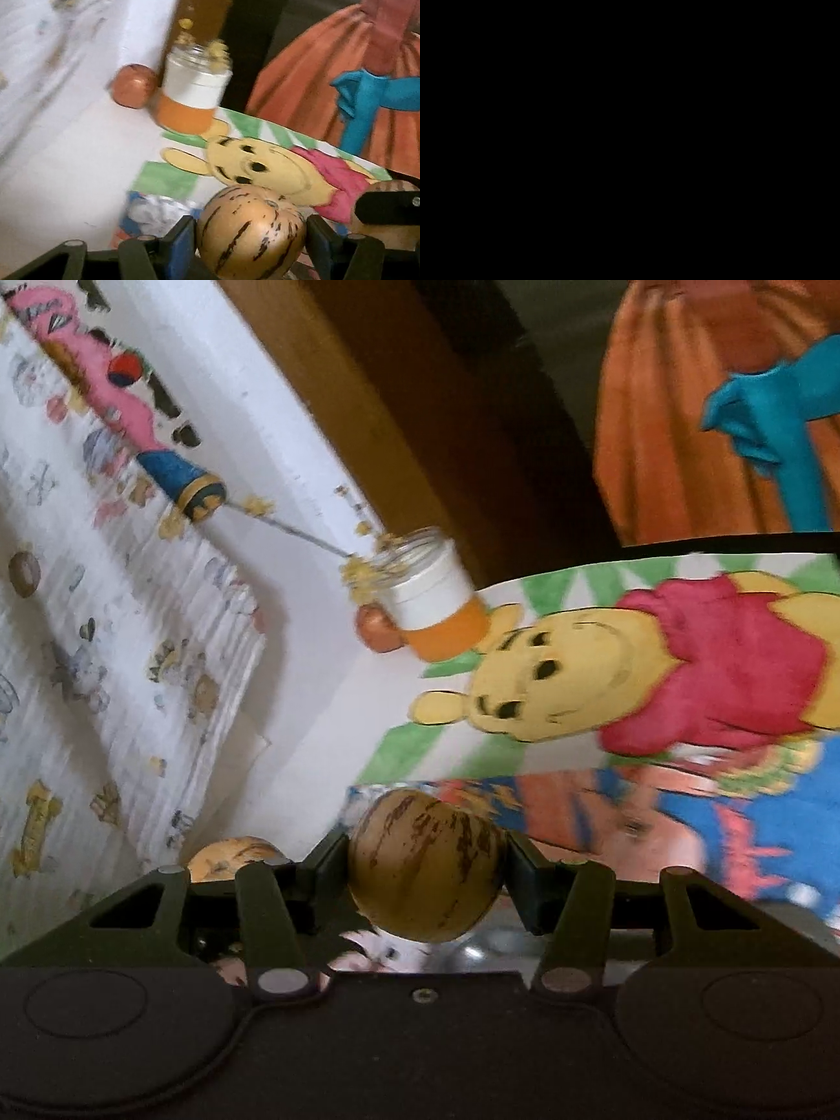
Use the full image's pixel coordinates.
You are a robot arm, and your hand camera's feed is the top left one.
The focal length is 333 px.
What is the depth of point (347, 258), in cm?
10.1
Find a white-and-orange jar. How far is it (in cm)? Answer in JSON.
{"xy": [196, 96], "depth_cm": 40.6}
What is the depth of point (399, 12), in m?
0.65
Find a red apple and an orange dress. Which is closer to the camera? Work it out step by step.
Red apple: pixel (134, 87), depth ≈ 42.6 cm
Orange dress: pixel (382, 65), depth ≈ 70.1 cm
Depths: 42.6 < 70.1
Answer: red apple
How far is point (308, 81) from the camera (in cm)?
72.7
